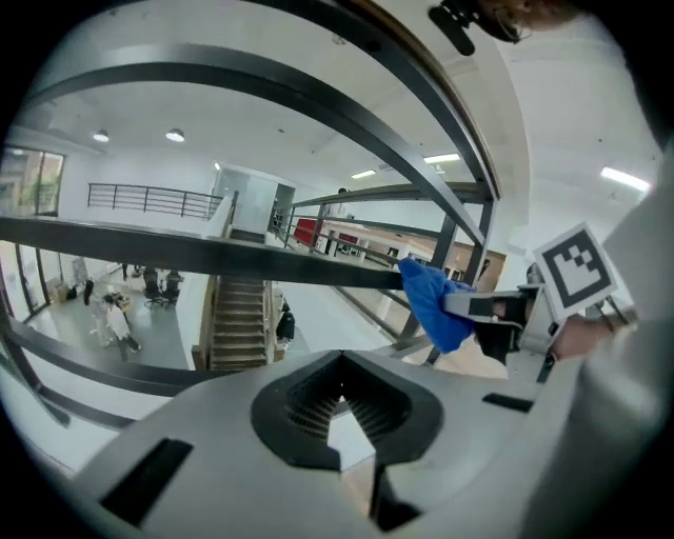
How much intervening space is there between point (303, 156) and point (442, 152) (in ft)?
15.218

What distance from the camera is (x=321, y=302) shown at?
131.8cm

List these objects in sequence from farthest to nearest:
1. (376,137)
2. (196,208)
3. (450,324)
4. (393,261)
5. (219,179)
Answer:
1. (219,179)
2. (196,208)
3. (393,261)
4. (450,324)
5. (376,137)

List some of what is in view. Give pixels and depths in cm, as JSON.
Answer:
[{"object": "cloth", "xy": [434, 306], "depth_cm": 20.2}]

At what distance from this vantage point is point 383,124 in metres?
0.152

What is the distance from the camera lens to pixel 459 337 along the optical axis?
177 mm

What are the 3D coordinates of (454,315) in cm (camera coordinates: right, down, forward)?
(15.6, 6.2, 18.5)

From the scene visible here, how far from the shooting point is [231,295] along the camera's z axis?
3582 mm

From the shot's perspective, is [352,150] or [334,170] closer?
[352,150]

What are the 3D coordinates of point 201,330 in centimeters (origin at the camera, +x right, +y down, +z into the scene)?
(-259.9, 112.9, 232.4)

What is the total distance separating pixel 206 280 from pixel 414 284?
3838 millimetres

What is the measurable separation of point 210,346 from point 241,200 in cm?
602.0

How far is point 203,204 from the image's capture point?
4.319 metres

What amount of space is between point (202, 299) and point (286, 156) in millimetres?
5315

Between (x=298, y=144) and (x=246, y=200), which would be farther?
(x=246, y=200)

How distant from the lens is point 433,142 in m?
2.771

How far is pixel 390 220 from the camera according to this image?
563.3 centimetres

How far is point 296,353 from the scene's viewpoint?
4.162 m
